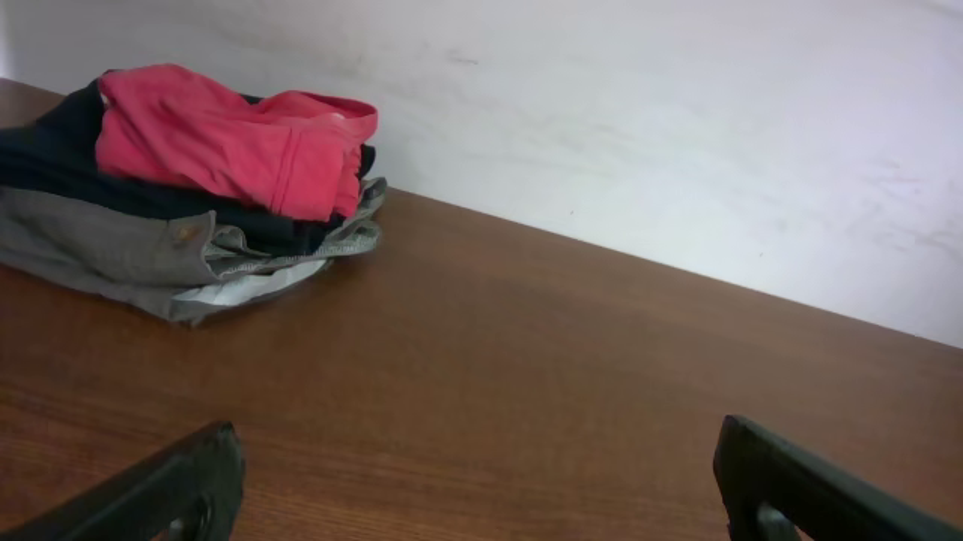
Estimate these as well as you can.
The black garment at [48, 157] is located 0.41 m from the end effector's fingertips.
